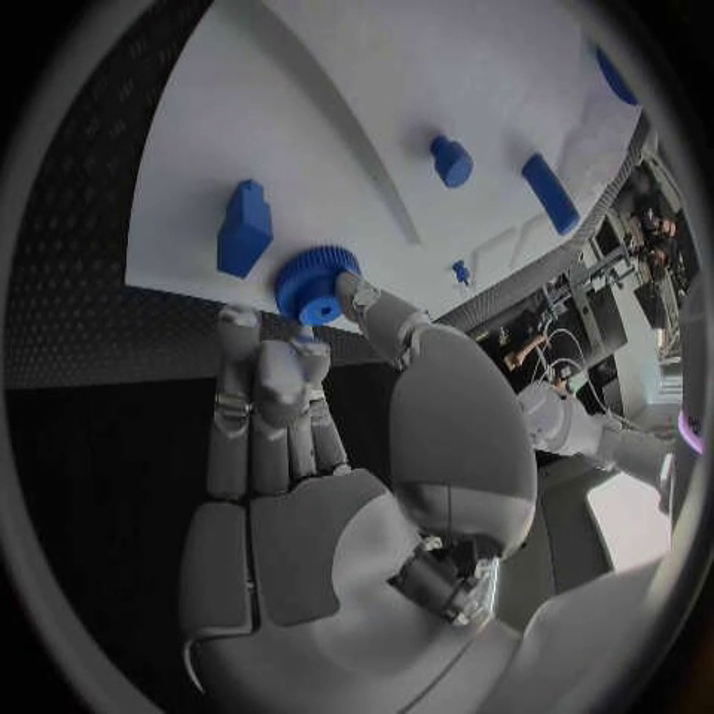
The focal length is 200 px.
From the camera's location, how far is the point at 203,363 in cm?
18.2

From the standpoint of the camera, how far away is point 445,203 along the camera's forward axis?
0.092 m

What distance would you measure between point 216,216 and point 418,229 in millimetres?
105

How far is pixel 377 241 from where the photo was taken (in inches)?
4.84

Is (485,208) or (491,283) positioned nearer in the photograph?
(485,208)

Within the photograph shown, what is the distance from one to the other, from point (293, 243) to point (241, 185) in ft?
0.138

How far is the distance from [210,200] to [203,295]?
0.193 ft

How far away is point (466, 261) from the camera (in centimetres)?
18.2

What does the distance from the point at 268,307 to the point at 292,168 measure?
0.307 ft

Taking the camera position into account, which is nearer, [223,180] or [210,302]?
[223,180]

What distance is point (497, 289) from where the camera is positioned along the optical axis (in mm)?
331

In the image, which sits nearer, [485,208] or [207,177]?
[207,177]

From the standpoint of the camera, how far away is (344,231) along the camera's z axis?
0.106 m

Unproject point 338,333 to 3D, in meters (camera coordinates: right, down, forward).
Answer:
(-0.016, -0.023, 0.254)

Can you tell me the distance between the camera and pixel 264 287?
124 mm

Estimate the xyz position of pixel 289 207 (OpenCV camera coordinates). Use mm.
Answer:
(-29, -56, 81)

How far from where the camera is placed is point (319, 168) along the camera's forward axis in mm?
70
